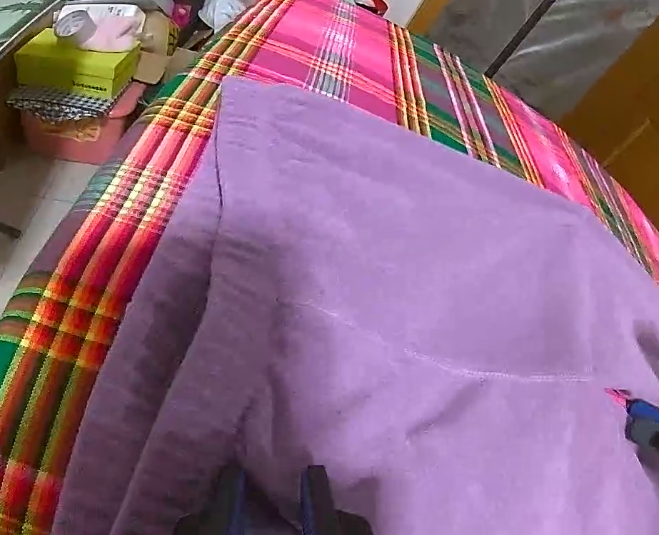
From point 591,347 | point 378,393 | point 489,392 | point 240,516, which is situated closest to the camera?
point 240,516

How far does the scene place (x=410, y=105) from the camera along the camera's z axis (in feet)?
1.16

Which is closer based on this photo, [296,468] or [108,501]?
[108,501]

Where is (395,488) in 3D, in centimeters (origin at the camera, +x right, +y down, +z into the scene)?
(2.5, 7.5, 13.6)

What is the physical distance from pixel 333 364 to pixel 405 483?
5.0cm

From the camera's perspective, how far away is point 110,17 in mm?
861

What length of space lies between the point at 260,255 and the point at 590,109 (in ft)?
6.12

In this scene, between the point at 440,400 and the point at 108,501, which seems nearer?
the point at 108,501

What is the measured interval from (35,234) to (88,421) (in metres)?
0.98

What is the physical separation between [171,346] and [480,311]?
15.2cm

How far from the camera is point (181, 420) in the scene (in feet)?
0.38

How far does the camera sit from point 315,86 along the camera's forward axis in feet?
0.98

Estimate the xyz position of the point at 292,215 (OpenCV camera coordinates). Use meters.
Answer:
(-0.016, -0.023, 0.191)

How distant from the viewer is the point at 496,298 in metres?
0.23

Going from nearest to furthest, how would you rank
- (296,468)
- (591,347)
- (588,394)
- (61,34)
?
(296,468) → (588,394) → (591,347) → (61,34)

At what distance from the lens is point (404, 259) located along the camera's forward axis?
209mm

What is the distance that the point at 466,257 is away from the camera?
9.21 inches

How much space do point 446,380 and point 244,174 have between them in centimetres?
12.5

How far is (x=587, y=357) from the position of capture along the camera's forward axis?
0.24m

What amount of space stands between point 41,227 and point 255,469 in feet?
3.34

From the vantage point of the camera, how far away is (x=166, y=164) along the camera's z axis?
7.55 inches

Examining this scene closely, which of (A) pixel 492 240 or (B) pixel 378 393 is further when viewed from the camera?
(A) pixel 492 240

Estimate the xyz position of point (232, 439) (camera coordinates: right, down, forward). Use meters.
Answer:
(-0.029, 0.051, 0.121)
